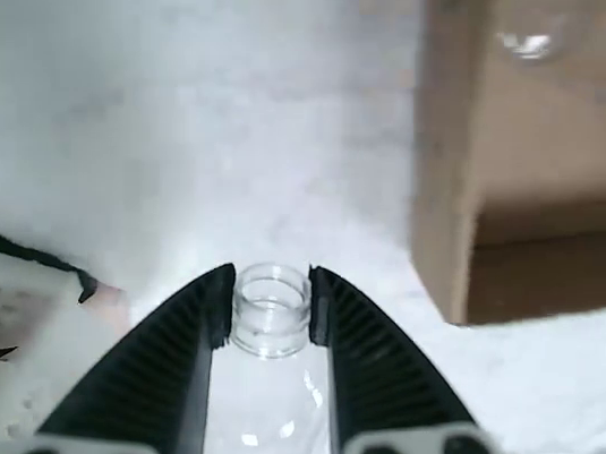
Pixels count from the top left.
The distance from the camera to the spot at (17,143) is 20.7 cm.
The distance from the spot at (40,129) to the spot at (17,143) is 1.1 cm.
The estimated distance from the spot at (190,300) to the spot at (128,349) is 2.2 cm.
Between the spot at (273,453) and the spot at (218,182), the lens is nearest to the spot at (218,182).
